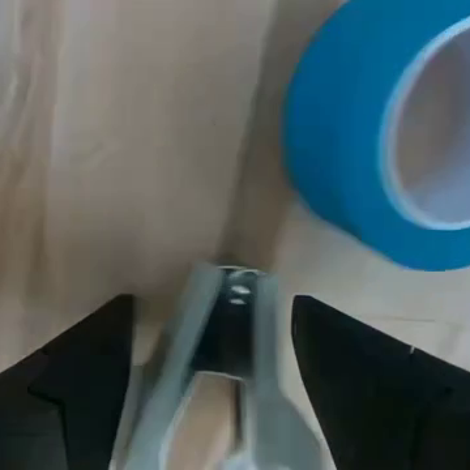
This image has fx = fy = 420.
**Determine the vertical component, in the gripper camera image, of the blue tape roll's offset from the gripper's pointing line.**
up 62 mm

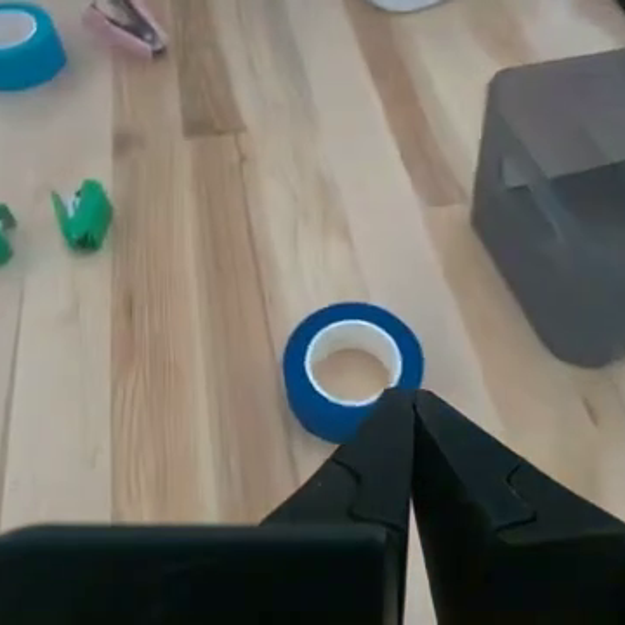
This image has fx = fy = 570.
**Determine the vertical component, in the gripper camera image, of the blue tape roll at (6,42)'s offset from the gripper's pointing line.**
up 94 mm

